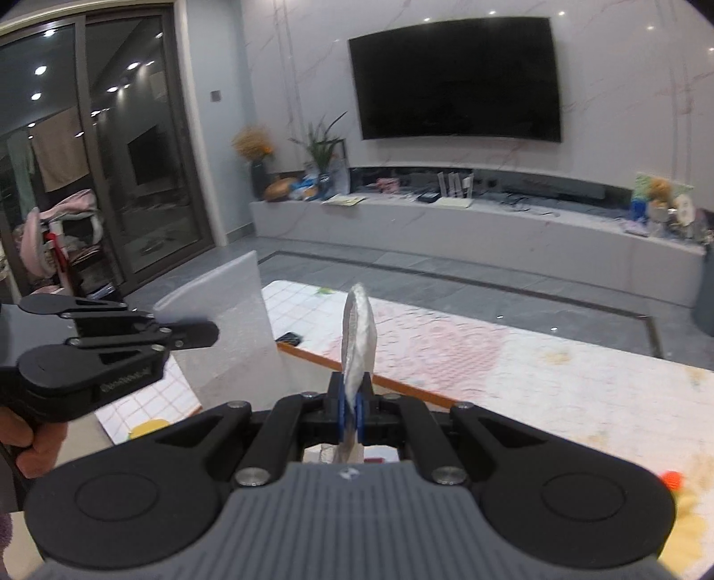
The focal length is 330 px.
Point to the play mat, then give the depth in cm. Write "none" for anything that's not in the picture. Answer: (x=558, y=379), 46 centimeters
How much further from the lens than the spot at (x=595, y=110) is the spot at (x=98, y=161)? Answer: 56 centimeters
